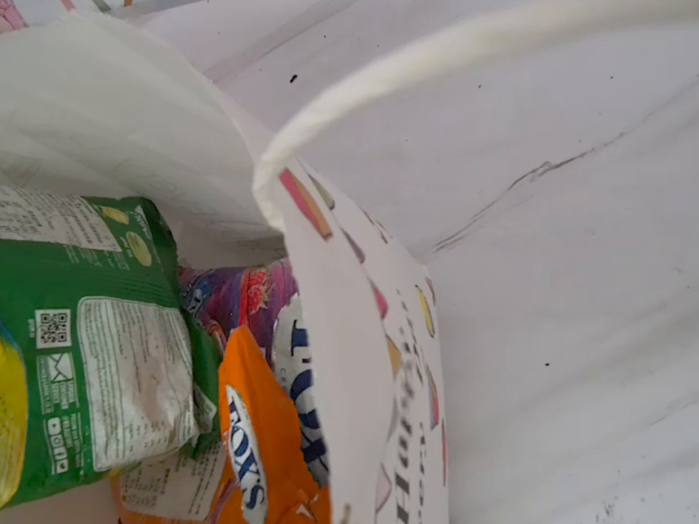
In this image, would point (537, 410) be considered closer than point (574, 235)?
Yes

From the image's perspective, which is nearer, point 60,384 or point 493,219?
point 60,384

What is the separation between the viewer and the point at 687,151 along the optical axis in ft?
1.193

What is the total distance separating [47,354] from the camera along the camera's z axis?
0.169 m

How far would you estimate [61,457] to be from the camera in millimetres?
163

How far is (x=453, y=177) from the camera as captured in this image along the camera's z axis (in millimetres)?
404

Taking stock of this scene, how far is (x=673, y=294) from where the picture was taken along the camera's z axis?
33.2 centimetres

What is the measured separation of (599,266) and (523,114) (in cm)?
12.1

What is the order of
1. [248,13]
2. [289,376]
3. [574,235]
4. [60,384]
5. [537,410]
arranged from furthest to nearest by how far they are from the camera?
[248,13]
[574,235]
[537,410]
[289,376]
[60,384]

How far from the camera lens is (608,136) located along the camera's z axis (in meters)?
0.383

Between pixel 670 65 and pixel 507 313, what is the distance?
0.197m

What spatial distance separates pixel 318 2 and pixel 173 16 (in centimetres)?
15.6

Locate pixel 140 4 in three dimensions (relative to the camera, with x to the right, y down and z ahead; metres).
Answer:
(-0.232, -0.264, 0.621)

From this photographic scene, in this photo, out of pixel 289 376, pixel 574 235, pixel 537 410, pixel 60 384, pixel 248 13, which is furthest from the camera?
pixel 248 13

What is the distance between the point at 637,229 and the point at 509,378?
0.120m

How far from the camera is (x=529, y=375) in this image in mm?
336

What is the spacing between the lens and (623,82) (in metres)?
0.394

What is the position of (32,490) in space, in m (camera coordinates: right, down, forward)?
(-0.095, 0.064, 0.156)

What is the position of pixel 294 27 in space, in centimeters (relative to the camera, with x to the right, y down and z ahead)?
(-5.1, -19.5, 50.7)

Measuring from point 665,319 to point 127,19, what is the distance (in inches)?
22.13

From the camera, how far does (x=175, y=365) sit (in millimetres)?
197

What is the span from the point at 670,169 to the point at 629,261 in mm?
65

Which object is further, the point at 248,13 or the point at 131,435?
the point at 248,13
